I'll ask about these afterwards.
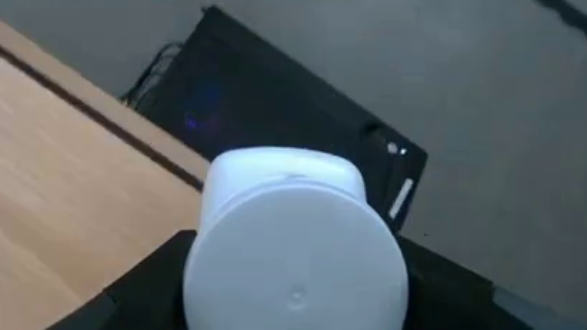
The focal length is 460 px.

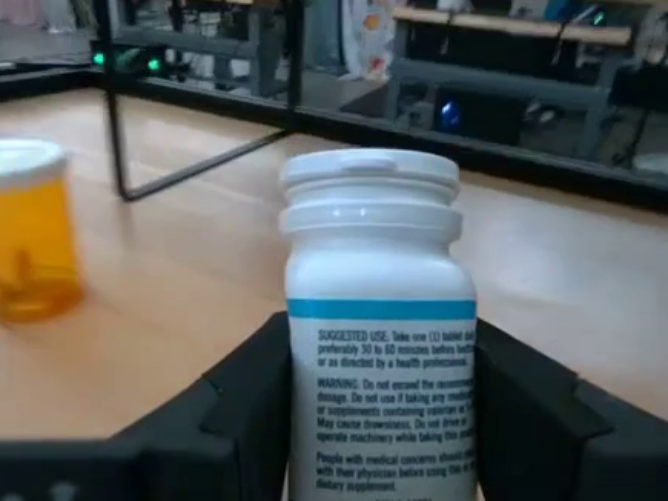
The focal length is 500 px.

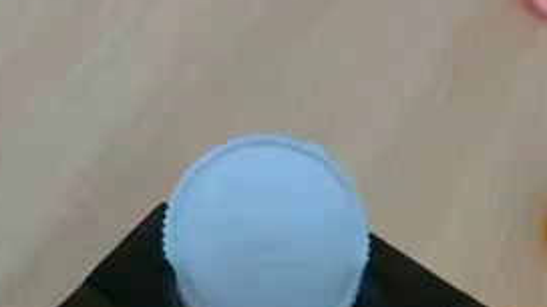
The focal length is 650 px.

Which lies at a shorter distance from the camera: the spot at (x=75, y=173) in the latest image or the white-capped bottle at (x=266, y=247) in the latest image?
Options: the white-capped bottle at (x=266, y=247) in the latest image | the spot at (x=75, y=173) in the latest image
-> the white-capped bottle at (x=266, y=247) in the latest image
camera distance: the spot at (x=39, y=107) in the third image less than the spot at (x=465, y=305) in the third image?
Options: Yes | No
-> No
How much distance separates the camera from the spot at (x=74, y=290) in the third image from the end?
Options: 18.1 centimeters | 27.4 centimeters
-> 18.1 centimeters
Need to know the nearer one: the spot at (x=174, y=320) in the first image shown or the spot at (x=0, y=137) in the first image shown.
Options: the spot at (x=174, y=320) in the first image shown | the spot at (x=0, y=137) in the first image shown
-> the spot at (x=174, y=320) in the first image shown
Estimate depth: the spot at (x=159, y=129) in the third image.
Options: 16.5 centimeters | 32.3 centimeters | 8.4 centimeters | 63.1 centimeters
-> 16.5 centimeters
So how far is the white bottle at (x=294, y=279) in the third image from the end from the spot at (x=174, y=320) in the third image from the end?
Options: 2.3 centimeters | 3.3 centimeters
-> 2.3 centimeters
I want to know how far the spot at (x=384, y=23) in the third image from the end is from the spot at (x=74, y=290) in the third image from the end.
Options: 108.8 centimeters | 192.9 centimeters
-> 108.8 centimeters
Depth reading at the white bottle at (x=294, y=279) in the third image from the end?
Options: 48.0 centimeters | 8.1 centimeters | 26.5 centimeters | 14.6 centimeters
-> 8.1 centimeters
